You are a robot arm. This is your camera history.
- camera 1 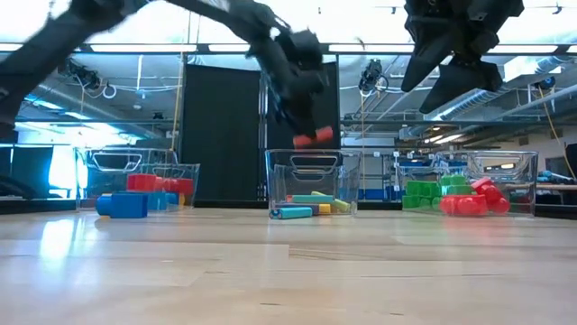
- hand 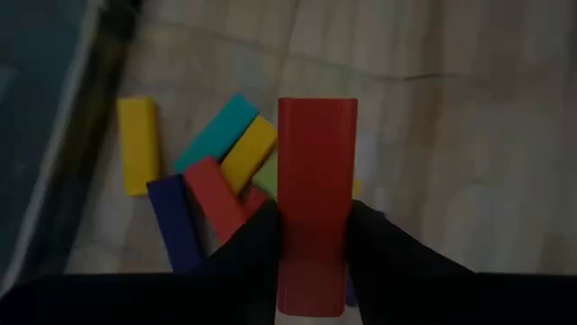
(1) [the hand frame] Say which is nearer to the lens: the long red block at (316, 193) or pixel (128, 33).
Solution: The long red block at (316, 193)
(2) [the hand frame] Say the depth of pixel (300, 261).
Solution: 9 cm
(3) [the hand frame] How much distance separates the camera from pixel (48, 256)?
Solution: 22 cm
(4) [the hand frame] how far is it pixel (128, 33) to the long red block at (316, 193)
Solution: 25 cm
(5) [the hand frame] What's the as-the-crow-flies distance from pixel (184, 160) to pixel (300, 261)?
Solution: 16 cm
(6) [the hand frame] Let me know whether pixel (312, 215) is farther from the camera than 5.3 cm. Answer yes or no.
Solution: Yes
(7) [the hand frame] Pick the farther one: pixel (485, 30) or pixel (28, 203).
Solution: Pixel (485, 30)
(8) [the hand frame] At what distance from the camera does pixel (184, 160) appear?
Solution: 22 cm
